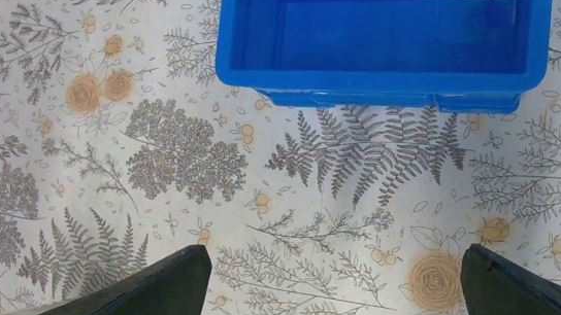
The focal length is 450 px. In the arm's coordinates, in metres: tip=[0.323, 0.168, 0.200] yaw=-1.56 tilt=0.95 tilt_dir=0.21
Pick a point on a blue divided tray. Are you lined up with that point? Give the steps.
Blue divided tray: pixel (362, 25)
Spot straight below the gripper: (406, 233)
Error right in the picture ≈ -0.031 m
Error up in the picture ≈ 0.162 m
Picture right, in the arm's axes = (cos(yaw), sin(yaw)) = (cos(-1.56), sin(-1.56)) = (0.011, -1.000)
Picture up, in the arm's axes = (-sin(yaw), cos(yaw)) = (1.000, 0.011)
Move = error right × picture right + error up × picture up = -0.031 × (0.011, -1.000) + 0.162 × (1.000, 0.011) = (0.162, 0.033) m
New position = tip + move = (0.323, 0.168) + (0.162, 0.033) = (0.485, 0.201) m
Distance to move = √(0.162² + 0.033²) = 0.165 m
Lined up (within 0.02 m)? 0.165 ≥ 0.02, so no
